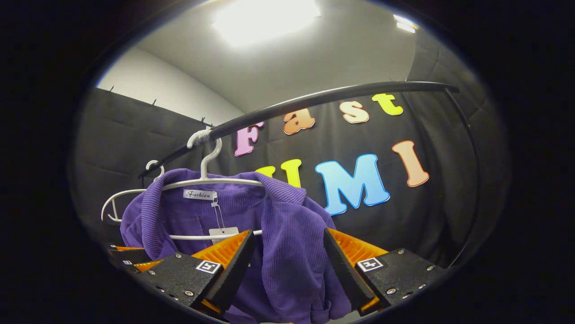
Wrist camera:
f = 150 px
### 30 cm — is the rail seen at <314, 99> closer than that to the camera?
yes

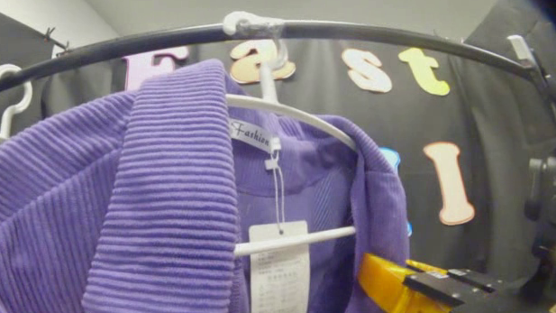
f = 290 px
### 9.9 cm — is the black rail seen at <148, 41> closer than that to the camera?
no

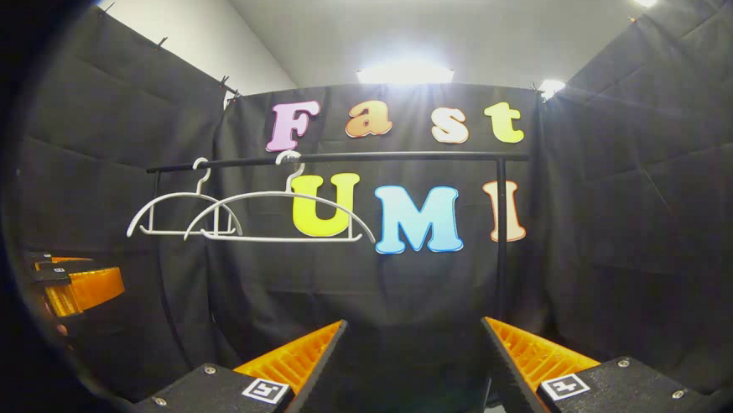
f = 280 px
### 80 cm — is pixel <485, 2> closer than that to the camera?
no

